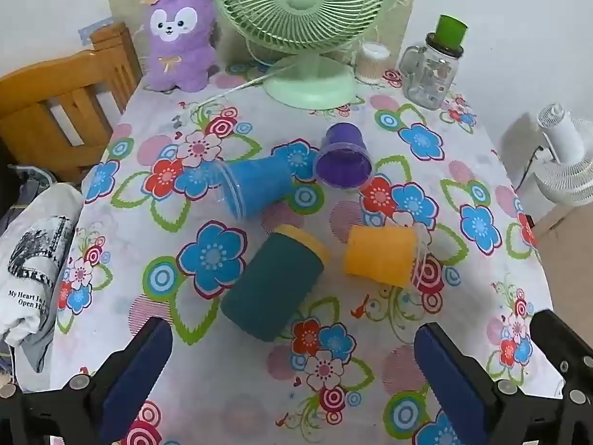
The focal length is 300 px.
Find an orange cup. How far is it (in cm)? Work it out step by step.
Pixel: (380, 255)
Opposite edges: (346, 246), (415, 258)
Apparent size = sqrt((415 - 346)**2 + (258 - 246)**2) = 70 px
Physical size ~ 7.2 cm
Distance from the camera = focal length * physical size / apparent size = 300 * 7.2 / 70 = 30.9 cm
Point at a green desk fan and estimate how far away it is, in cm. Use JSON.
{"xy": [303, 11], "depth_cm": 28.3}
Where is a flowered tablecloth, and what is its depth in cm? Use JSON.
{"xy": [241, 420], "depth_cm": 25.9}
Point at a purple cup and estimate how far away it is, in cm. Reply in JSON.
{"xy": [343, 158], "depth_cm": 40.4}
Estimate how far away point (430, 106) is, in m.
0.490
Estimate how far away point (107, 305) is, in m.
0.305
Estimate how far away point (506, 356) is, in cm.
28.9
